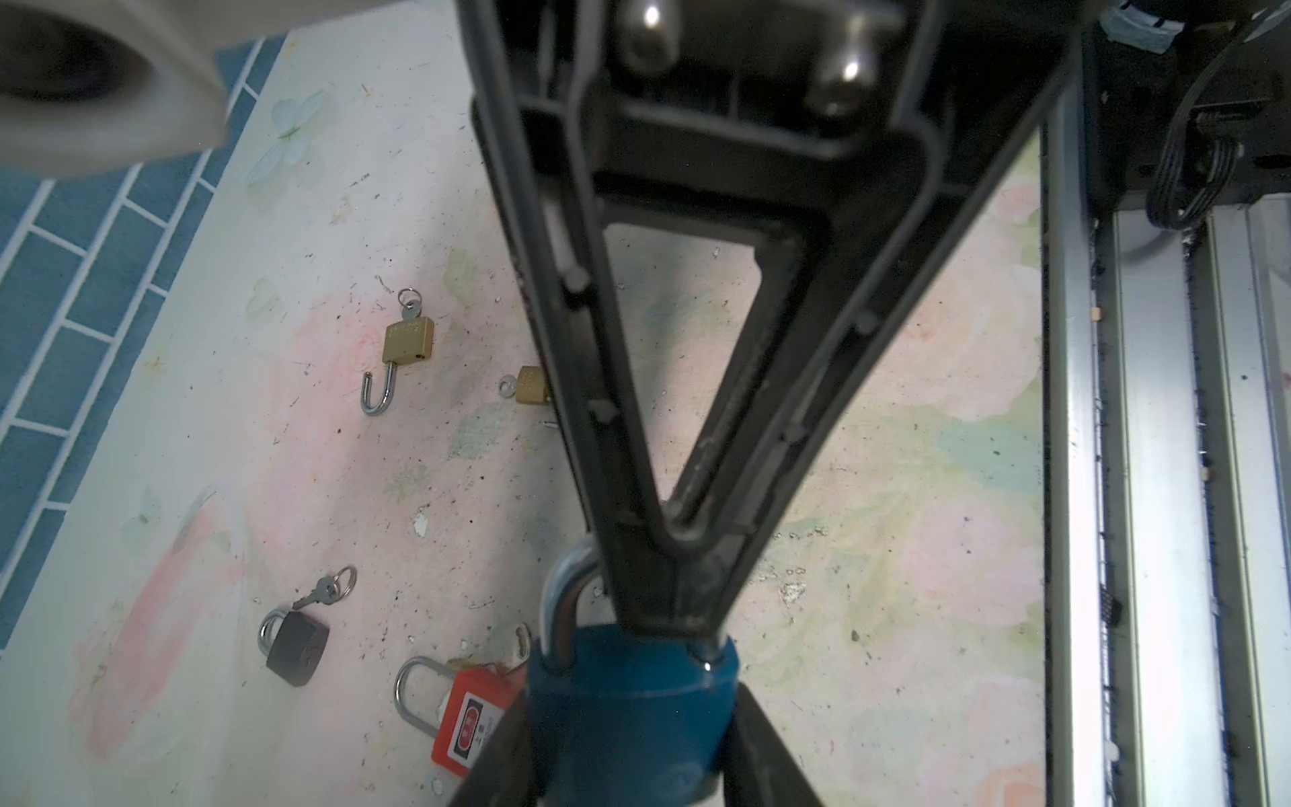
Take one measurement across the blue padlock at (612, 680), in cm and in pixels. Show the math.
Real span ≈ 3.6 cm
Endpoints: (531, 665), (734, 703)
Span in the image = sqrt((734 - 531)^2 + (703 - 665)^2) = 207 px
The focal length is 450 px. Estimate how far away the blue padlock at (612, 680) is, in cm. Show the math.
Depth = focal length * real span / span in the image = 450 * 3.6 / 207 = 7.8 cm
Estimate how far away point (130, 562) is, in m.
0.365
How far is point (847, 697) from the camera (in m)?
0.185
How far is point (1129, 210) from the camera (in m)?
0.200
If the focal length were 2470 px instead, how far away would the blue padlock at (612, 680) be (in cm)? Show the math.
Depth = focal length * real span / span in the image = 2470 * 3.6 / 207 = 43.0 cm
